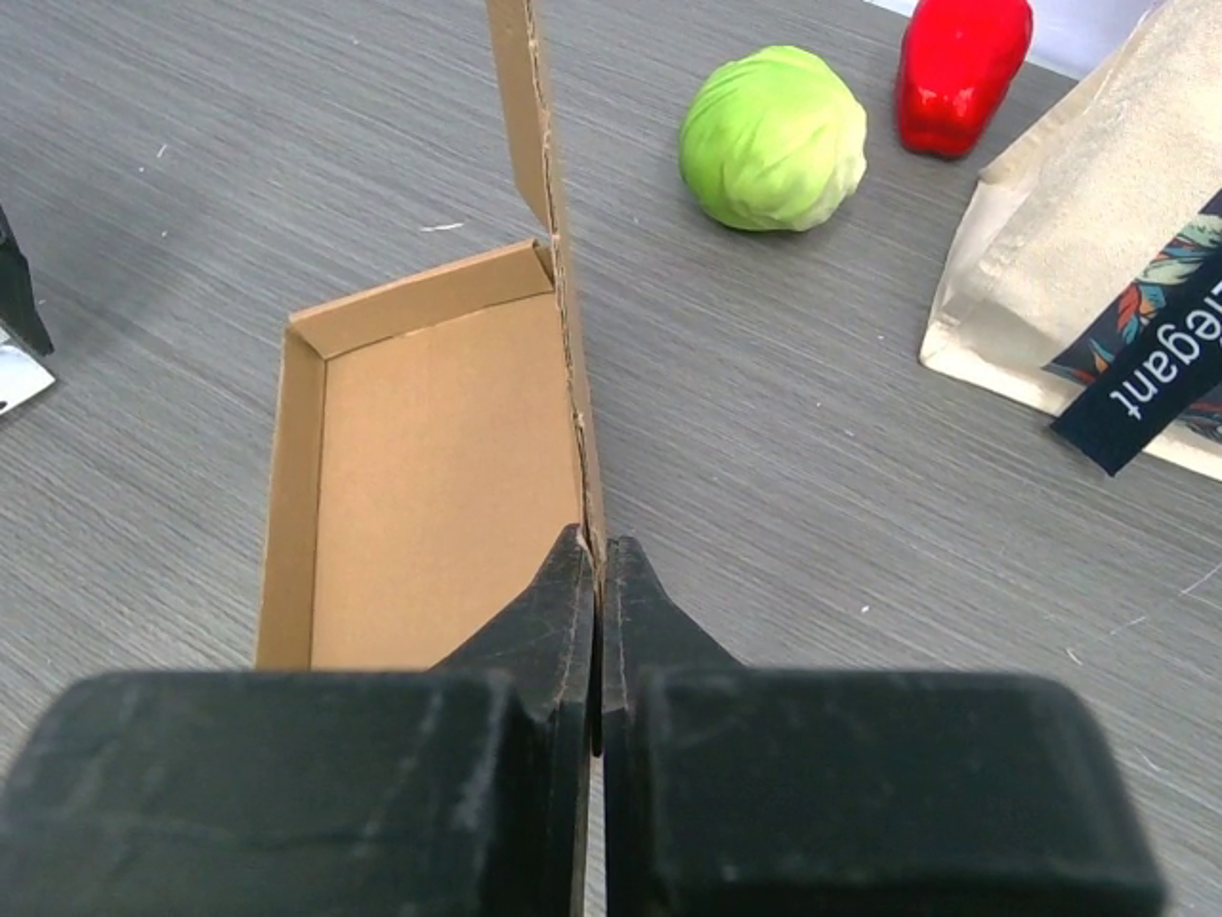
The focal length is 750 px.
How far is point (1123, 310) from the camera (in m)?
0.316
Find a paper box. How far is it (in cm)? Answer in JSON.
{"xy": [440, 480], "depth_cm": 33.5}
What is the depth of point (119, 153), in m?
0.450
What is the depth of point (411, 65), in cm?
48.9
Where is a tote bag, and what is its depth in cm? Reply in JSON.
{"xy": [1089, 247], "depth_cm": 30.6}
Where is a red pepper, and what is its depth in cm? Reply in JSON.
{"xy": [959, 73], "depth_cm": 42.1}
